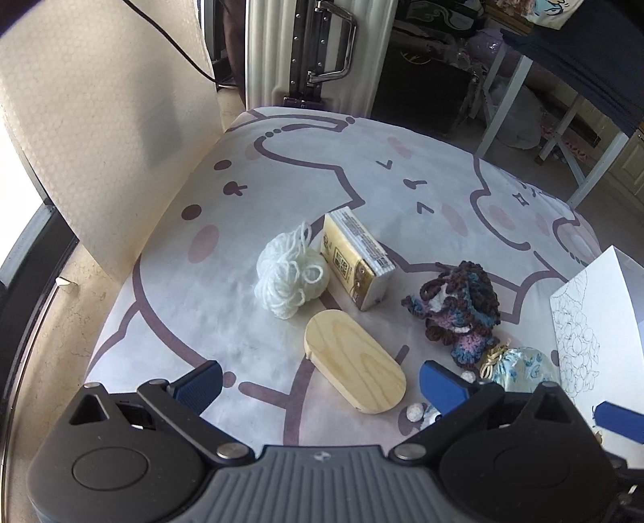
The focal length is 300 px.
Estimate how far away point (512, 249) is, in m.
0.333
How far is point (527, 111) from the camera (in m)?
0.751
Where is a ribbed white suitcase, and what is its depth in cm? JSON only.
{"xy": [312, 53], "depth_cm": 35.8}
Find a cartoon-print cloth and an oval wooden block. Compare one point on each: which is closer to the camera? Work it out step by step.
Cartoon-print cloth: pixel (282, 167), depth ≈ 34.9 cm
Oval wooden block: pixel (341, 349), depth ≈ 21.9 cm
Depths: 21.9 < 34.9
Closer: oval wooden block
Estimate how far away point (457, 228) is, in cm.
33.3
